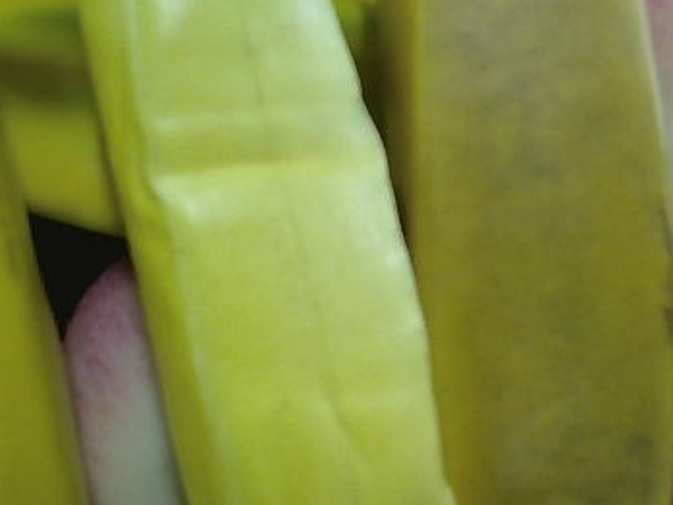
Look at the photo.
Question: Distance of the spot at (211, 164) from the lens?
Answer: 108 mm

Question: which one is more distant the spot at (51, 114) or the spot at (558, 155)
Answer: the spot at (51, 114)

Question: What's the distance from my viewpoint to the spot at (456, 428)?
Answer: 129 mm

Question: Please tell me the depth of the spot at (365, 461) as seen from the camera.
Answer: 111 mm

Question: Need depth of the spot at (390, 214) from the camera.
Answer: 115 mm

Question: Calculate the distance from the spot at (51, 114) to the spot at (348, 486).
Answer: 79 mm

